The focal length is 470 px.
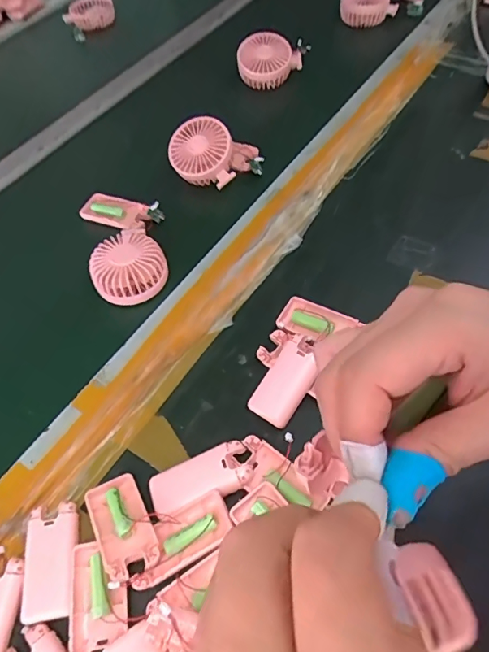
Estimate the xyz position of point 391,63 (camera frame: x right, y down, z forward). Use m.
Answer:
(0.215, -0.385, 0.696)

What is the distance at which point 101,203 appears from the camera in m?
0.647

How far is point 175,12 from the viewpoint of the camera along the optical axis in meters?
1.128

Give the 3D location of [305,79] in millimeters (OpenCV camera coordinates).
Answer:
(114, -465, 893)

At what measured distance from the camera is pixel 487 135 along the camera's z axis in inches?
25.91

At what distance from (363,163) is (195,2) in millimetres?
763

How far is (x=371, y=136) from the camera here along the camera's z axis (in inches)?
27.62

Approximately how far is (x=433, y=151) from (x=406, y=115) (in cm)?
7.1

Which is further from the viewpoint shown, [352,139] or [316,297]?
[352,139]

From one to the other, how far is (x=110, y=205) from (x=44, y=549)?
1.402 feet

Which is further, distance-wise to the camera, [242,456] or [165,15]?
[165,15]

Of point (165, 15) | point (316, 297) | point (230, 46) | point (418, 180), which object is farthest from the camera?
point (165, 15)

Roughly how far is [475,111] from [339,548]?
29.32 inches

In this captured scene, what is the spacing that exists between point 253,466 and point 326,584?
1.152 feet

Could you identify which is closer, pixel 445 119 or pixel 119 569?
pixel 119 569

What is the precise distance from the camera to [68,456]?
46.4cm

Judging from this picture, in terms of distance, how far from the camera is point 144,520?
1.340 feet

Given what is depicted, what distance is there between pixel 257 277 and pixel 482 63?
50.2cm

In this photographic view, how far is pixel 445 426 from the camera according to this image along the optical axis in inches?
6.55

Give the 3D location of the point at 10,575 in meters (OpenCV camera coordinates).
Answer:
(-0.199, 0.212, 0.403)

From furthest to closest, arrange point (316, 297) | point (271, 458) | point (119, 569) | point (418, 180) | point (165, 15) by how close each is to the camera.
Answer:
1. point (165, 15)
2. point (418, 180)
3. point (316, 297)
4. point (271, 458)
5. point (119, 569)

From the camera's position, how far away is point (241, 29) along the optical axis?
92.4 centimetres

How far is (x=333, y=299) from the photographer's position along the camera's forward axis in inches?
23.94
